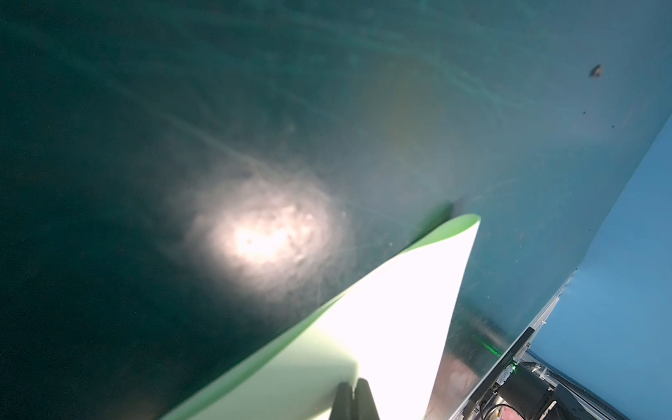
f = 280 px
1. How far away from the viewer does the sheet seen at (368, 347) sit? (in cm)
8.9 cm
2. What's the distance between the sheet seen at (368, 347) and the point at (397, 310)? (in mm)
15 mm
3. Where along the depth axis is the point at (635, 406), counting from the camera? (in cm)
54.2 cm
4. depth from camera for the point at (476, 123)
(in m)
0.072 m
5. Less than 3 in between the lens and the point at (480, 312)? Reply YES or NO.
NO
